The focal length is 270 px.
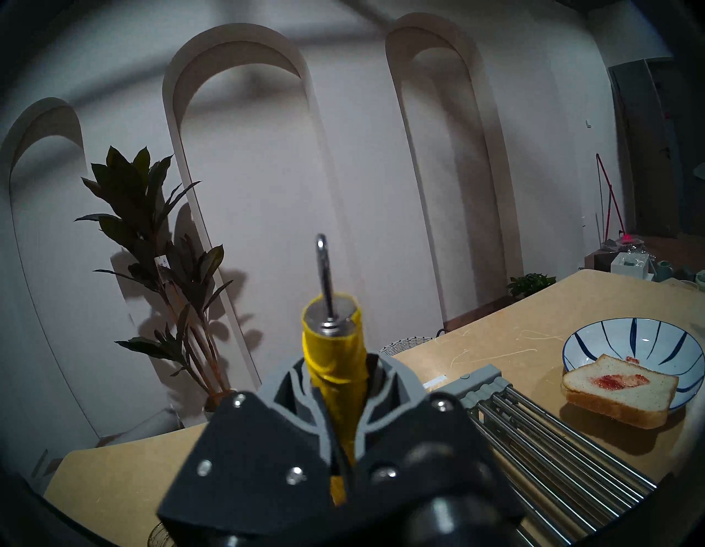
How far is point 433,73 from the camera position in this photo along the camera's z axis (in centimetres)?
176.5

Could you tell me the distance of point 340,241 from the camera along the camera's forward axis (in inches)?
68.57

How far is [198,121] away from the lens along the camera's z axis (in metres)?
1.421

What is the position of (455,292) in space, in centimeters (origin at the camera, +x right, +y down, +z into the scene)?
(85.0, 16.6, 205.5)

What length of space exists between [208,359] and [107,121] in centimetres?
136.1

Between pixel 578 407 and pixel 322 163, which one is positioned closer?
pixel 578 407

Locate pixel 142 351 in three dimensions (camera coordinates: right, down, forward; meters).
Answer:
(-0.936, 0.366, 1.111)

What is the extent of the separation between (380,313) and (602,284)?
50.51 inches

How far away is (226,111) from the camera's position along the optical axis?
4.768 feet

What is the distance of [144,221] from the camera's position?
1.098 meters

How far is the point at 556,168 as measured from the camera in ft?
6.333

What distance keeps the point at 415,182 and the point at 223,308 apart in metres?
1.349

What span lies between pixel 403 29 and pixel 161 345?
248.0cm

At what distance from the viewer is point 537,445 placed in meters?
0.163

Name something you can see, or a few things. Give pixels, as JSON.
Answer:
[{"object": "knife", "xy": [334, 366]}]

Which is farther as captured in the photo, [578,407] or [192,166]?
[192,166]

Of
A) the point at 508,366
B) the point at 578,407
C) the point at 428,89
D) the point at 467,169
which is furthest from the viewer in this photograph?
the point at 467,169

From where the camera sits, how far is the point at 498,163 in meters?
1.888
